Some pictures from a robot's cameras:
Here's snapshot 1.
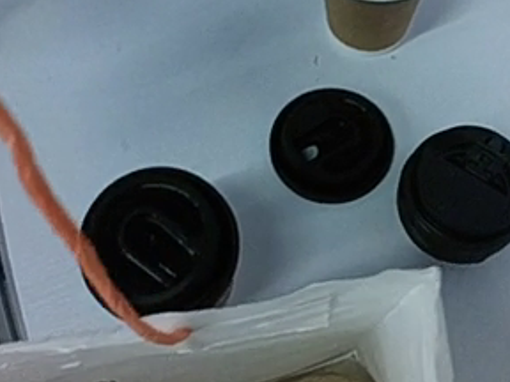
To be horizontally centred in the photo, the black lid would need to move left.
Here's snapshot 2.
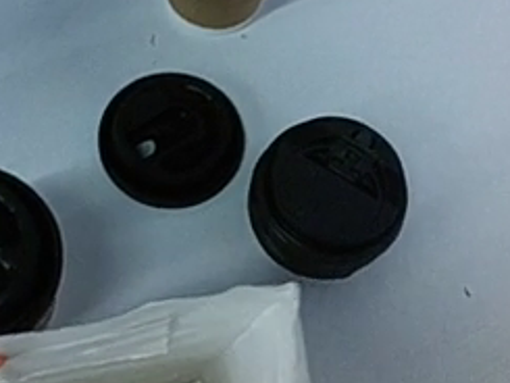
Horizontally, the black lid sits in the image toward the left.
